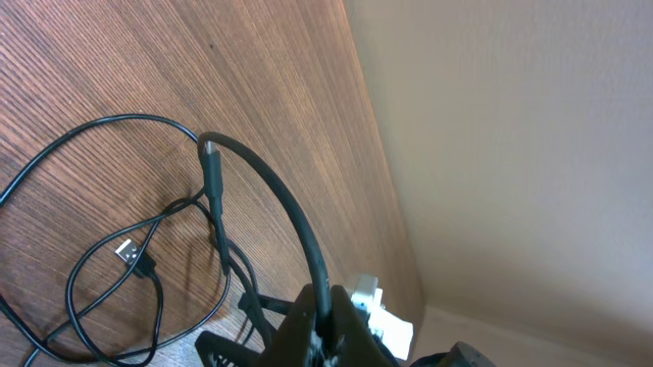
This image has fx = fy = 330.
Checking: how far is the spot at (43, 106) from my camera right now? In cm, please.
18.0

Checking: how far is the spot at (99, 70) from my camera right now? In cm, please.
20.1

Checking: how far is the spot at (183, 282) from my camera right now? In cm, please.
26.9

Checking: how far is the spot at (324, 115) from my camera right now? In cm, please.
42.2

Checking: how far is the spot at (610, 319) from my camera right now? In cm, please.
70.7

